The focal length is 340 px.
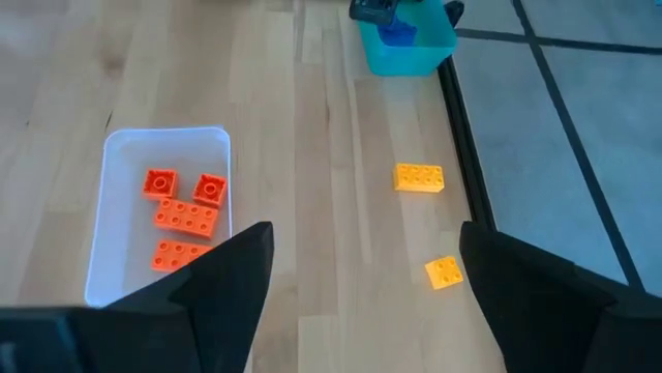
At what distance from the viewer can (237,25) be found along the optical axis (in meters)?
0.53

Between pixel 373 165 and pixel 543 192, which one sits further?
pixel 543 192

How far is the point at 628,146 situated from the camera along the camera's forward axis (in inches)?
67.06

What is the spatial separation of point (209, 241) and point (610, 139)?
2.06 metres

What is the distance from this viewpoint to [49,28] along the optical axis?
46.8cm

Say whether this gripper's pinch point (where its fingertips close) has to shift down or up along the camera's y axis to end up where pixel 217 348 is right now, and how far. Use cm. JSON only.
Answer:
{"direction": "down", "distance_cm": 1.8}

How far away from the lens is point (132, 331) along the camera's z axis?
4.8 cm

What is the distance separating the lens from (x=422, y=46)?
58.0 cm

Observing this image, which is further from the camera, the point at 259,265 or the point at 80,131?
the point at 80,131

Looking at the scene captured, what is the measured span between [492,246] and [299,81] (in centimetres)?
46.5

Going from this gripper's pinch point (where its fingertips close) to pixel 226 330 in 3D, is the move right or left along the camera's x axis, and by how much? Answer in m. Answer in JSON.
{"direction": "left", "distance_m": 0.035}

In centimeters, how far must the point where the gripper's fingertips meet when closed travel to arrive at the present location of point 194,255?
30.3

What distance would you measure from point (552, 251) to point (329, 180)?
4.382 ft

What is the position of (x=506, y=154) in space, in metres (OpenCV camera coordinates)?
(0.799, -0.144, 1.539)

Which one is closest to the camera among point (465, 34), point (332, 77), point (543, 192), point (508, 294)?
point (508, 294)

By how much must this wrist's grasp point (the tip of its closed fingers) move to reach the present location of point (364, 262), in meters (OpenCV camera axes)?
(0.030, 0.075, 0.308)

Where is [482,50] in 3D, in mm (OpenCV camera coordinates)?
(809, -729, 1800)

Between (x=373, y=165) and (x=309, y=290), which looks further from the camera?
(x=373, y=165)

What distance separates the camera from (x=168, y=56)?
484mm

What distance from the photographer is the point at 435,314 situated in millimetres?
408

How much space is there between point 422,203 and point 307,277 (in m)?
0.19

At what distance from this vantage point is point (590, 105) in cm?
178.0

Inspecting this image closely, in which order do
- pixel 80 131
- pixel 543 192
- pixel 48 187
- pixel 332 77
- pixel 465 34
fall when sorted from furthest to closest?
1. pixel 465 34
2. pixel 543 192
3. pixel 332 77
4. pixel 80 131
5. pixel 48 187

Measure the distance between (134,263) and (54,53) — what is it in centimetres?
32.1

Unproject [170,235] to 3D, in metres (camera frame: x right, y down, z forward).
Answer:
(-0.186, 0.057, 0.387)

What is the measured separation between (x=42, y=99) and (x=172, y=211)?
0.777 ft

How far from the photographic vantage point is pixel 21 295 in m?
0.34
